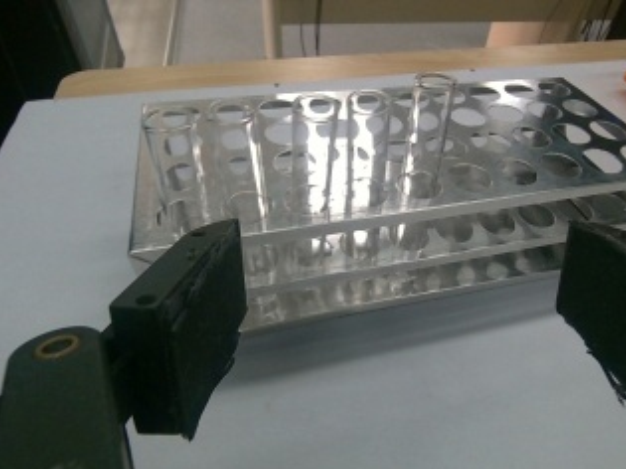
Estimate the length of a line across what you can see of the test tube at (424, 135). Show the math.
Physical size ~ 1.7 cm
Opposite edges: (408, 133), (443, 138)
Apparent size = sqrt((443 - 408)**2 + (138 - 133)**2) = 35 px
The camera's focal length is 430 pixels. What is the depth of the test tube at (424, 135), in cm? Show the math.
Depth = focal length * physical size / apparent size = 430 * 1.7 / 35 = 20.9 cm
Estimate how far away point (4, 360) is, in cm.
18.9
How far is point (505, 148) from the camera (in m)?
0.203
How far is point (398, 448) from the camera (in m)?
0.174
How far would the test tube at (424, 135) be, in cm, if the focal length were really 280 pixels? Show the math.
Depth = focal length * physical size / apparent size = 280 * 1.7 / 35 = 13.6 cm
